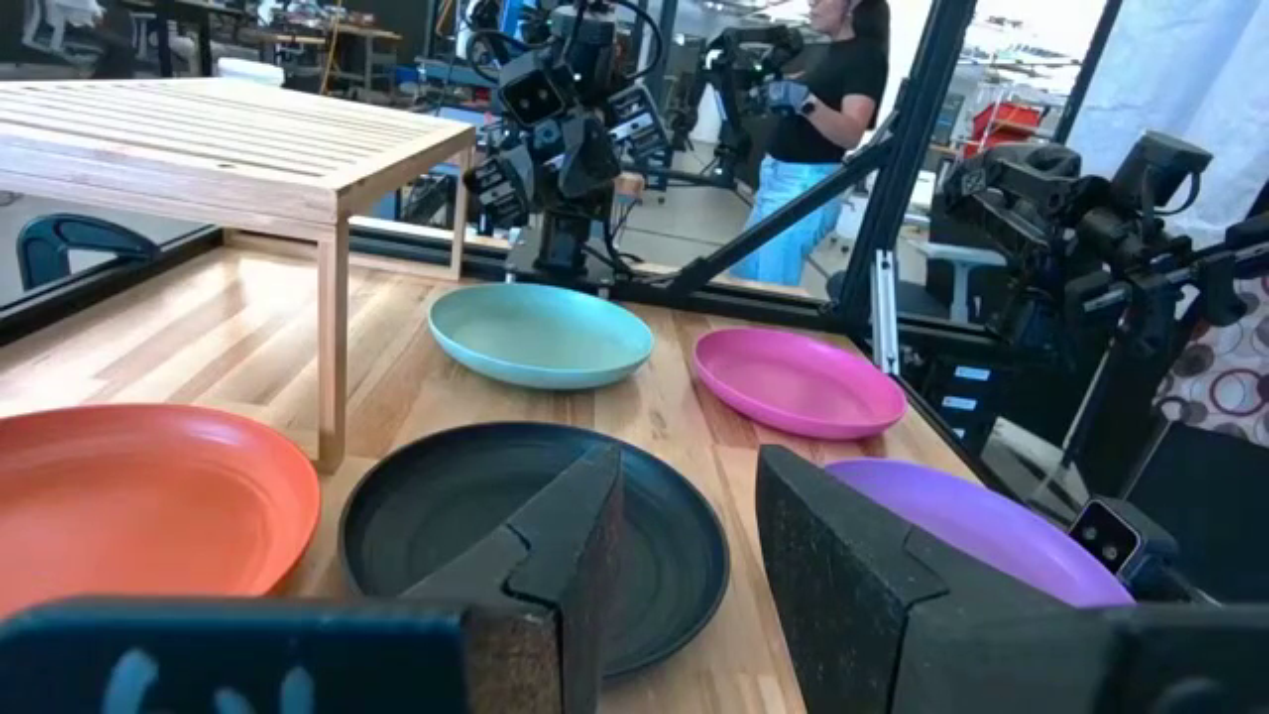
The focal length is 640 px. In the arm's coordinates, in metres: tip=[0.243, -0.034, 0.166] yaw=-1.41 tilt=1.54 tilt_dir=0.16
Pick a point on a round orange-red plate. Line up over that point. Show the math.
Round orange-red plate: pixel (161, 494)
Spot straight below the gripper: below the image
Offset right in the image ≈ -0.231 m
Offset up in the image ≈ 0.182 m
Image right, in the arm's axes = (cos(yaw), sin(yaw)) = (cos(-1.41), sin(-1.41)) = (0.160, -0.987)
Image up, in the arm's axes = (-sin(yaw), cos(yaw)) = (0.987, 0.160)
Move = offset right × image right + offset up × image up = -0.231 × (0.160, -0.987) + 0.182 × (0.987, 0.160) = (0.143, 0.257) m
Target = tip + move = (0.243, -0.034) + (0.143, 0.257) = (0.386, 0.223) m
Length of the move = √(0.143² + 0.257²) = 0.294 m
Lined up to begin with (within 0.02 m)? 0.294 ≥ 0.02, so no
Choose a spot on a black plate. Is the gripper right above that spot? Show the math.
Black plate: pixel (439, 494)
Spot straight below the gripper: below the image
Offset right in the image ≈ -0.098 m
Offset up in the image ≈ 0.219 m
Image right, in the arm's axes = (cos(yaw), sin(yaw)) = (cos(-1.41), sin(-1.41)) = (0.160, -0.987)
Image up, in the arm's axes = (-sin(yaw), cos(yaw)) = (0.987, 0.160)
Move = offset right × image right + offset up × image up = -0.098 × (0.160, -0.987) + 0.219 × (0.987, 0.160) = (0.200, 0.132) m
Target = tip + move = (0.243, -0.034) + (0.200, 0.132) = (0.443, 0.098) m
Length of the move = √(0.200² + 0.132²) = 0.240 m
Lined up (within 0.02 m)? 0.240 ≥ 0.02, so no
